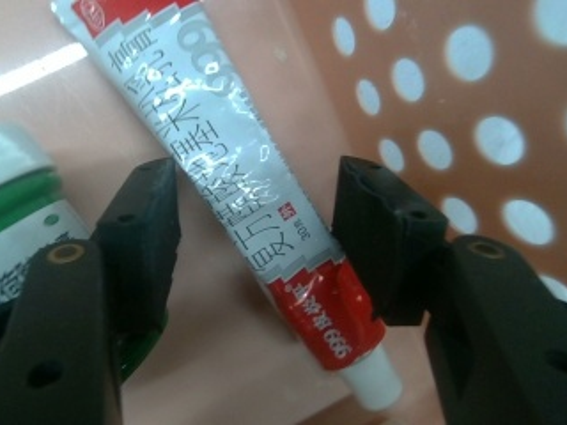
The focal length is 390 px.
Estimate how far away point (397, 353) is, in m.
0.118
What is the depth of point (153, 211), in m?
0.072
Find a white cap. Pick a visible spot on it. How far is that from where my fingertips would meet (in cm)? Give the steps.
Where the fingertips would meet: pixel (254, 196), depth ≈ 10.8 cm
White cap: pixel (369, 376), depth ≈ 9.9 cm
Ahead = object depth - fingertip depth = 9.9 - 10.8 = -0.9 cm
Right of the fingertips ≈ 2.9 cm
Down from the fingertips ≈ 4.7 cm
Straight-line distance = sqrt(ahead^2 + right^2 + down^2) = sqrt((-0.9)^2 + 2.9^2 + 4.7^2) = 5.6 cm
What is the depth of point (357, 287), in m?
0.092
